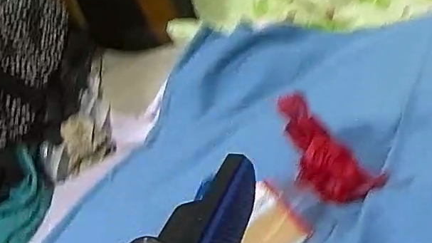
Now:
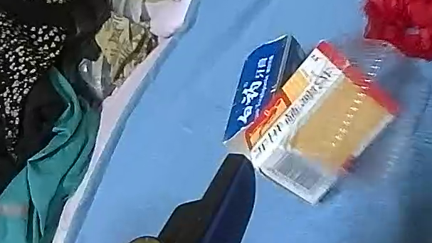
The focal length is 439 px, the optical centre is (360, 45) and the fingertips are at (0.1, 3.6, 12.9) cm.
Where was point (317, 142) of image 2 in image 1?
out of view
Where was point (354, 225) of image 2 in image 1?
out of view
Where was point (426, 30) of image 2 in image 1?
[339, 182]
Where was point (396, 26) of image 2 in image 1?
[318, 178]
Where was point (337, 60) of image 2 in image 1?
[273, 193]
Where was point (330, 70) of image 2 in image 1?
[267, 198]
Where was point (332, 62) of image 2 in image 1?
[269, 193]
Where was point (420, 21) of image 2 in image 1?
[336, 176]
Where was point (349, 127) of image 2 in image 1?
[274, 238]
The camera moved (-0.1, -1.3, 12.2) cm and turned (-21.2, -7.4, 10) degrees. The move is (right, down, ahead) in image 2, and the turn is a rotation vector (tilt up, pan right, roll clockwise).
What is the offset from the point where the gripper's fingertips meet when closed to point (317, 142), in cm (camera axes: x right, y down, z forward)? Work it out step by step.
In image 1: out of view, so can't triangulate
Depth by eye ≈ 24.2 cm
Right of the camera ≈ -2.4 cm
Down from the camera ≈ 5.5 cm
Offset = (right, down, depth) − fingertips = (-2.4, 5.5, 24.2) − (0.1, 3.6, 12.9) = (-2.5, 1.9, 11.3) cm
Would closing now pinch that exact spot? no
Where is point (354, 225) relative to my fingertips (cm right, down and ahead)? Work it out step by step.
In image 1: out of view, so can't triangulate
Depth by eye ≈ 22.7 cm
Right of the camera ≈ -0.3 cm
Down from the camera ≈ 9.9 cm
Offset = (right, down, depth) − fingertips = (-0.3, 9.9, 22.7) − (0.1, 3.6, 12.9) = (-0.4, 6.3, 9.8) cm
Would closing now pinch that exact spot? no
